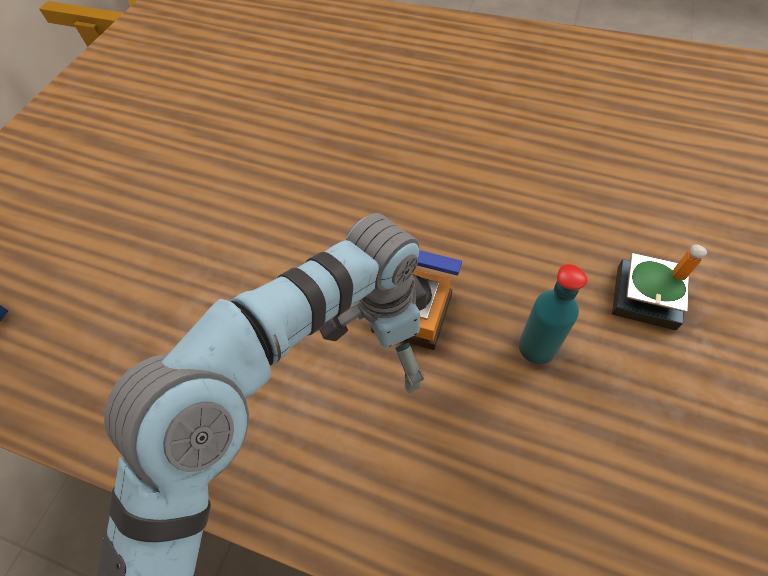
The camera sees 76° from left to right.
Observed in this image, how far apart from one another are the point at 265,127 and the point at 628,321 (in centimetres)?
92.2

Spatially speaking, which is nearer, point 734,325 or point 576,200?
point 734,325

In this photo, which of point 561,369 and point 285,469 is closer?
point 285,469

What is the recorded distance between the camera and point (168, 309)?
95.4 centimetres

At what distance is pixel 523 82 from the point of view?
1249mm

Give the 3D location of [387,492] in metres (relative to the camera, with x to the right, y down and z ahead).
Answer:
(0.005, 0.315, 0.758)

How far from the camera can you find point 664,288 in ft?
2.763

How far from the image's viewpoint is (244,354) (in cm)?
37.7

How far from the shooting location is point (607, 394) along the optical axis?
819 millimetres

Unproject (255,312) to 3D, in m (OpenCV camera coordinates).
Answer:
(-0.101, 0.019, 0.387)

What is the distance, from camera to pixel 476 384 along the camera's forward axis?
84.1 cm

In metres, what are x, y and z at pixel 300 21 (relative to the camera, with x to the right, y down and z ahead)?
(-0.245, -0.783, 1.449)

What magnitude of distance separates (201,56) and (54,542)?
150.7cm

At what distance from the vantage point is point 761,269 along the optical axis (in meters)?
0.927

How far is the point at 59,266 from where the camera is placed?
1024 mm

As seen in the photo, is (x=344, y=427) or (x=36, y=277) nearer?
(x=344, y=427)

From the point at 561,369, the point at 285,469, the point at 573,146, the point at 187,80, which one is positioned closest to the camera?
the point at 285,469

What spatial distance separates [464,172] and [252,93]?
609 millimetres

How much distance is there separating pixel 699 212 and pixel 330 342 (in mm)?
789

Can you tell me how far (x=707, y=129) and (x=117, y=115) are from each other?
1435mm

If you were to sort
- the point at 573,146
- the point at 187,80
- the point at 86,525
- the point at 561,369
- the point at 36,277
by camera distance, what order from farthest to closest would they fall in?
the point at 86,525 → the point at 187,80 → the point at 573,146 → the point at 36,277 → the point at 561,369

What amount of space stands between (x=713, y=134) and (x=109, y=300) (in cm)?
134.8

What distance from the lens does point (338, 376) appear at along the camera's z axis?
2.829 ft
